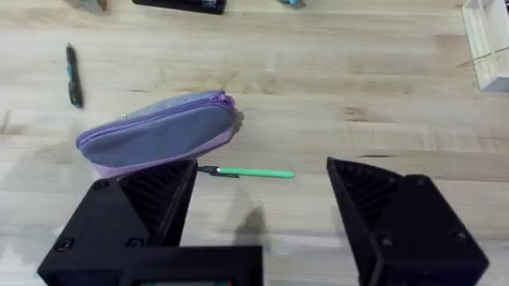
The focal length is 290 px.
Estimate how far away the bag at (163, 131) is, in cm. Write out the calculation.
Actual span ≈ 21.2 cm
Opposite edges: (81, 151), (234, 115)
Apparent span = √((234 − 81)² + (151 − 115)²) = 157 px
Depth = focal length × actual span / apparent span = 290 × 21.2 / 157 = 39.2 cm
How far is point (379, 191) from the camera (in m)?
0.139
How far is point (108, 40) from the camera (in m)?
0.545
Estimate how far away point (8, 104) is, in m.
0.499
